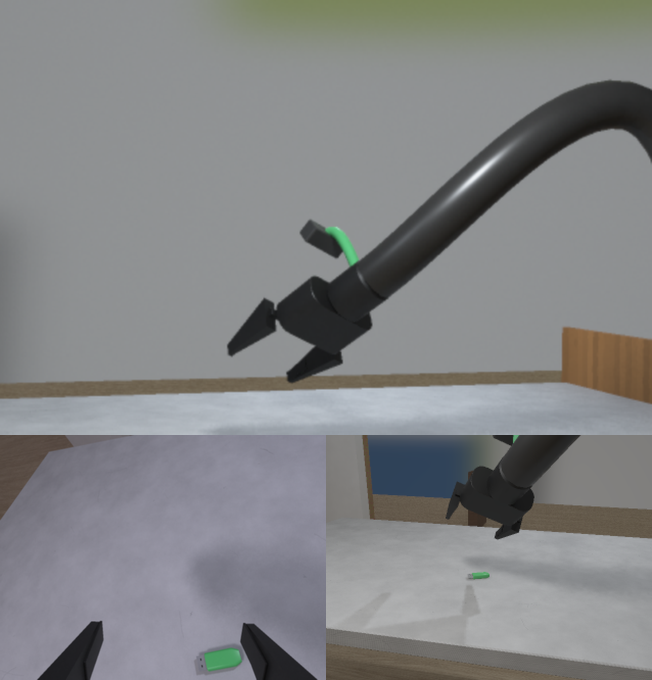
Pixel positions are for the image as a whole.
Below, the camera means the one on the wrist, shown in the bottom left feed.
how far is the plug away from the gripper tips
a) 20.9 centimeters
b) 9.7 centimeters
b)
